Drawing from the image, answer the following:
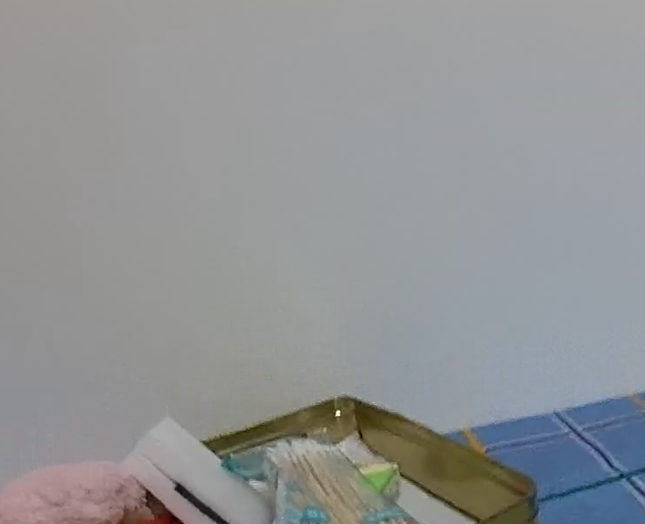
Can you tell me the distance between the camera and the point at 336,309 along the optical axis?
0.389 m

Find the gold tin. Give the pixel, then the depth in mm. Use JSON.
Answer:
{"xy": [489, 477], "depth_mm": 251}

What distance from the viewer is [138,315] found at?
38.3 cm

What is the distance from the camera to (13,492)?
0.668ft

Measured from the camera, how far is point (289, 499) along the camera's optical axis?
22.6cm

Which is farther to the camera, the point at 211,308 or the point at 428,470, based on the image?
the point at 211,308

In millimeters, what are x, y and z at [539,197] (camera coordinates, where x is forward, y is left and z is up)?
(389, -164, 55)

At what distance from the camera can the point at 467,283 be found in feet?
1.288

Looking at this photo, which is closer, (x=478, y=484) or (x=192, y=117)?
(x=478, y=484)

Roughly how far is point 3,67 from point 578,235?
1.583ft

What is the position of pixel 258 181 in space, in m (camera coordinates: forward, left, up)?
(0.380, 0.046, 0.058)

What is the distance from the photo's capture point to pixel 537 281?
1.295 ft

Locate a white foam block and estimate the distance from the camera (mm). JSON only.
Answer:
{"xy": [194, 469], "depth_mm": 253}

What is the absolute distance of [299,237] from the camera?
0.384 metres

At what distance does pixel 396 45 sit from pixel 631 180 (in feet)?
0.718

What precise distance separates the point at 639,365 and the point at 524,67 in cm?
27.4

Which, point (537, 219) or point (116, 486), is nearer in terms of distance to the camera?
point (116, 486)

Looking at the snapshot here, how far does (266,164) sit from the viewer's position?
37.9 cm

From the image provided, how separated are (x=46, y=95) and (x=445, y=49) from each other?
0.301 metres
